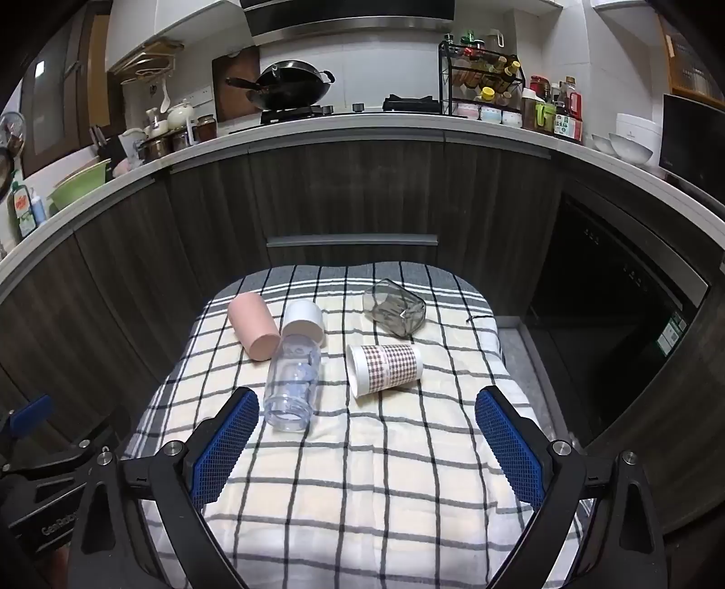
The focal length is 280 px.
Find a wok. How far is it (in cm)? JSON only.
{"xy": [293, 82], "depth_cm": 69.2}
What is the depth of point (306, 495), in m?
0.263
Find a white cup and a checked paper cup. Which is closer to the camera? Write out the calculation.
White cup: pixel (303, 316), depth ≈ 41.5 cm
Checked paper cup: pixel (376, 369), depth ≈ 34.3 cm
Compare the depths: 34.3 < 41.5
Answer: checked paper cup
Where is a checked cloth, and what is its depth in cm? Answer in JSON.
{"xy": [393, 491], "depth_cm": 26.6}
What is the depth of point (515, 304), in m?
1.016
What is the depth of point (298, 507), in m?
0.251
